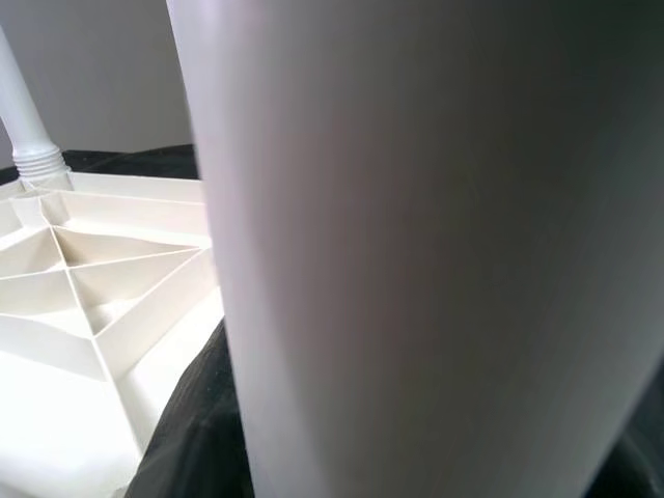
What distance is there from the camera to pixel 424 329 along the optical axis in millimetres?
49

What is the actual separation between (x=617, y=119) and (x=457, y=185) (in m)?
0.017

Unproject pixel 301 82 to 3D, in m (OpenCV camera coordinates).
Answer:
(-0.003, -0.016, 0.041)

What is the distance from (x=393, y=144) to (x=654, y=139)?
0.026 metres

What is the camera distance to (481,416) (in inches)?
2.14

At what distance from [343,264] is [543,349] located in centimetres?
2.6

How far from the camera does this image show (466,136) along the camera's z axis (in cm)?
4.1

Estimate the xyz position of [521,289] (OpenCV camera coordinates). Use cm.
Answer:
(2.1, 0.5, 4.7)

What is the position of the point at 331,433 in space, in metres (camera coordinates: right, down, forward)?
(0.000, 0.026, 0.057)

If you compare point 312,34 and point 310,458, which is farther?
point 310,458

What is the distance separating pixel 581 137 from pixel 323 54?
27 millimetres

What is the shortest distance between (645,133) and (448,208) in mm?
21

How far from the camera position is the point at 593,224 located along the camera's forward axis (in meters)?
0.045

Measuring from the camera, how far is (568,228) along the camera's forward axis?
0.045m

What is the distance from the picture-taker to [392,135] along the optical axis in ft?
0.137

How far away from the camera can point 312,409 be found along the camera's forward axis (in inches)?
2.21

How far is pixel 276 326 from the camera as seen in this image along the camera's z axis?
54 mm

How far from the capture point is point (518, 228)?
4.4 centimetres
